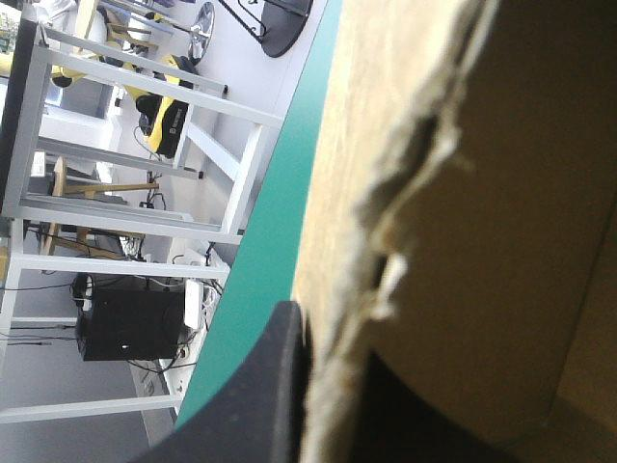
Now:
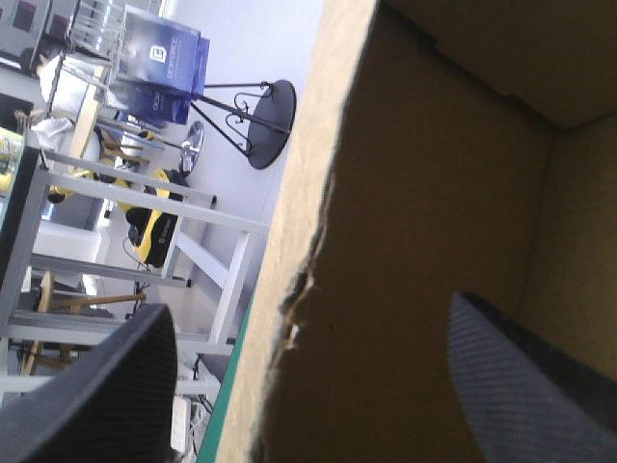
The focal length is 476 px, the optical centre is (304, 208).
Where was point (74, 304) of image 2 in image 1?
[89, 190]
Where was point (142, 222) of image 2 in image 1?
[152, 110]
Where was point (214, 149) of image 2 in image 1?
[225, 33]
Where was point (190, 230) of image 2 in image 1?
[201, 120]
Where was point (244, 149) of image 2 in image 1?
[258, 33]
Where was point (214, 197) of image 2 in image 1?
[225, 87]
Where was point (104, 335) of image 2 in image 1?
[120, 220]
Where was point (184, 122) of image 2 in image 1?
[194, 2]
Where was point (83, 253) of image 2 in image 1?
[95, 140]
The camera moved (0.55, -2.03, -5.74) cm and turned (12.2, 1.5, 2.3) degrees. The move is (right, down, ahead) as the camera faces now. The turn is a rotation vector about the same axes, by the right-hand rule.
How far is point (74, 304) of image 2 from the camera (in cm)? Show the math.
Match in image 1: (89, 190)
Lens distortion: small
With the camera's turn undone = (89, 190) rotated by (-12.2, -1.5, -2.3) degrees = (71, 302)
Shift in x = 71 - 74 = -3 px, too small to triangulate
Depth by eye ≈ 338.3 cm
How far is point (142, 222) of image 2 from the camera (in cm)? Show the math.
Match in image 1: (152, 110)
Lens distortion: small
With the camera's turn undone = (152, 110) rotated by (-12.2, -1.5, -2.3) degrees = (139, 219)
Shift in x = 139 - 142 = -3 px, too small to triangulate
Depth by eye ≈ 353.2 cm
